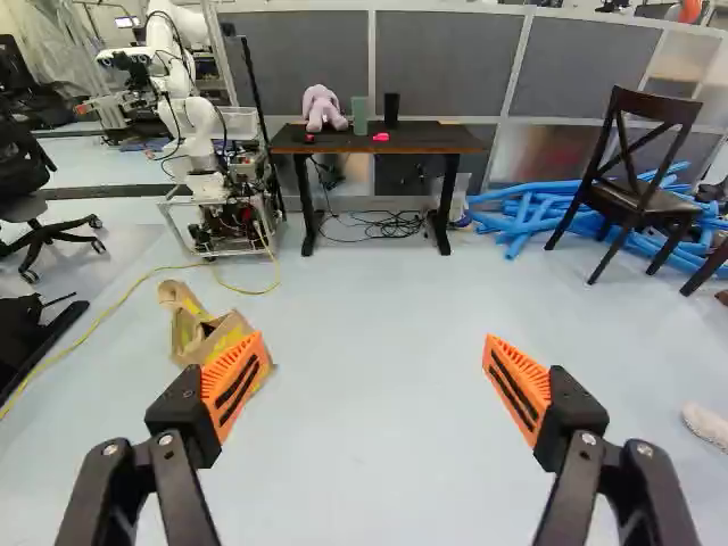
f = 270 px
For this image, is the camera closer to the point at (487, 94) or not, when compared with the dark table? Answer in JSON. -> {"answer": false}
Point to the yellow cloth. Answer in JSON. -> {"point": null}
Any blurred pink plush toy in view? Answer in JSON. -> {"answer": true}
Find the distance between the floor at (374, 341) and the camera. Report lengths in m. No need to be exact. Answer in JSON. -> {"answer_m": 1.2}
